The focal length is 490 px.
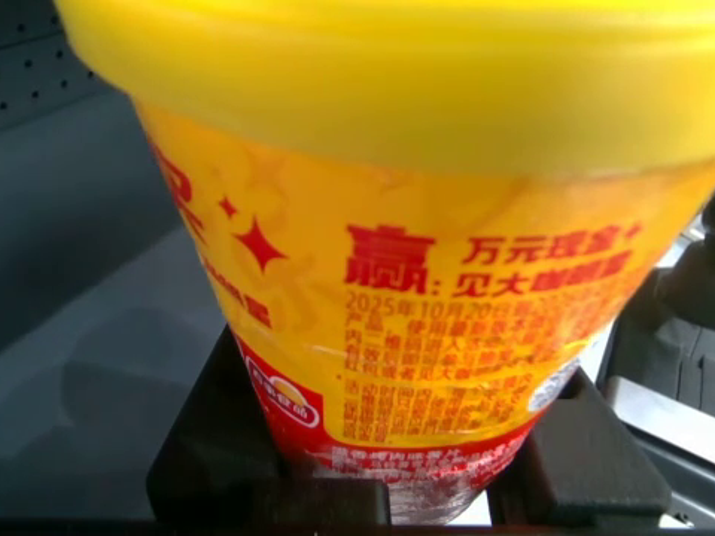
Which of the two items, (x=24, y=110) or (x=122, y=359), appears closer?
(x=122, y=359)

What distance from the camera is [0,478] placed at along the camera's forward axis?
19.6cm

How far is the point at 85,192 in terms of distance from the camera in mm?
317

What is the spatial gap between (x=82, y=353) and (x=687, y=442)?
17.27 inches

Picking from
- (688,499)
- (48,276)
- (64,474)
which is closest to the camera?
(64,474)

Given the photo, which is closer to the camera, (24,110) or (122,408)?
(122,408)

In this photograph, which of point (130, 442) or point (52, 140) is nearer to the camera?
point (130, 442)

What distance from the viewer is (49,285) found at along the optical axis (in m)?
0.264

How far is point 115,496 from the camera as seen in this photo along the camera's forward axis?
0.207 m

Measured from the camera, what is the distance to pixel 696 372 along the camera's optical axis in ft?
1.457

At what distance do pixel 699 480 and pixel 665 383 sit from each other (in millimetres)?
80

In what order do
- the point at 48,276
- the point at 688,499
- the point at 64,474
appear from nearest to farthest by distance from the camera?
the point at 64,474, the point at 48,276, the point at 688,499

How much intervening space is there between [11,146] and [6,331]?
0.154 meters

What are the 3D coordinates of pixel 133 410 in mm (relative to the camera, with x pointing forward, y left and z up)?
(234, 110, -70)

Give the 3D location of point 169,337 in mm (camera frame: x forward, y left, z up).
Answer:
(268, 105, -39)

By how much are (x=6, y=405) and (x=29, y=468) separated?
0.109ft

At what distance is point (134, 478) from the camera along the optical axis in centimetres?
21.4

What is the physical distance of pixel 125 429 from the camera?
227 millimetres

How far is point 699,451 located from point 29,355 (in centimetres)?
46.8

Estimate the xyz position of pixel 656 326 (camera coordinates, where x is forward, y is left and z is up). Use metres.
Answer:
(0.476, -0.285, -0.056)

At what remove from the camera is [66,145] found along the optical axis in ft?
1.116

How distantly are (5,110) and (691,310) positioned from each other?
0.586m

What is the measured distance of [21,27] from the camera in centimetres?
30.9
